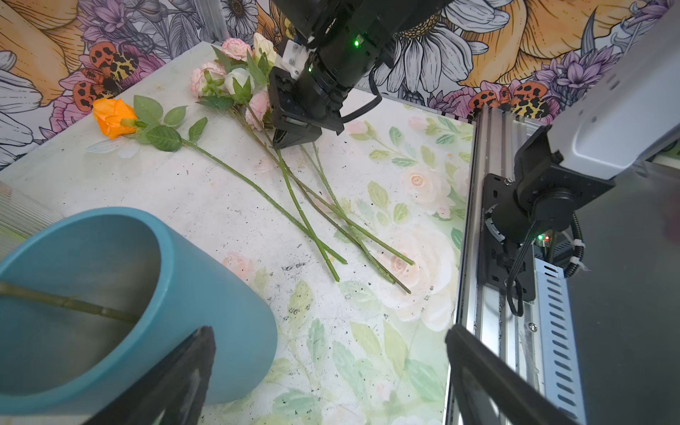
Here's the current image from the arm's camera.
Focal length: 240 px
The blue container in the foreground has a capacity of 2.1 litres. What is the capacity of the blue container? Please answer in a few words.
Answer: 2.1 litres
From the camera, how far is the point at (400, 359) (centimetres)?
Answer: The depth is 27.2 centimetres.
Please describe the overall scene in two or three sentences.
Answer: Several long-stemmed flowers, including an orange one and some pale pink ones, lie on a table with a floral-patterned surface, and a blue container holding a stem is in the foreground. A black robotic gripper with a green light is positioned over the flowers, and part of a white and black robotic arm is visible on the right. Boldly patterned floral material in orange, purple and white fills the background.
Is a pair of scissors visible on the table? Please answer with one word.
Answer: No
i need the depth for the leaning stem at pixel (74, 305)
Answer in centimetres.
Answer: That's 10.3 centimetres.
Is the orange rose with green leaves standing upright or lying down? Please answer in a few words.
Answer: Lying down
